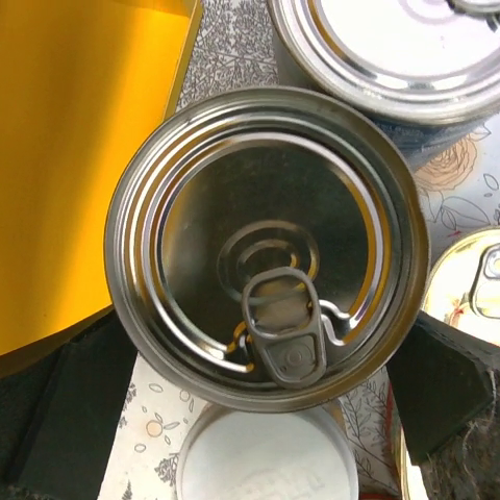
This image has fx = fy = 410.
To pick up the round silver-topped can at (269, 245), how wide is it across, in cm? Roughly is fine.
I'd put it at 7 centimeters.

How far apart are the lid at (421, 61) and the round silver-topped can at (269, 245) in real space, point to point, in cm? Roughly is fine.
~6 centimeters

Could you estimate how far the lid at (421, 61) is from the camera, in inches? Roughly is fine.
It's 4 inches away.

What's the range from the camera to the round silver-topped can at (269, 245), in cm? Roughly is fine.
The depth is 10 centimeters.

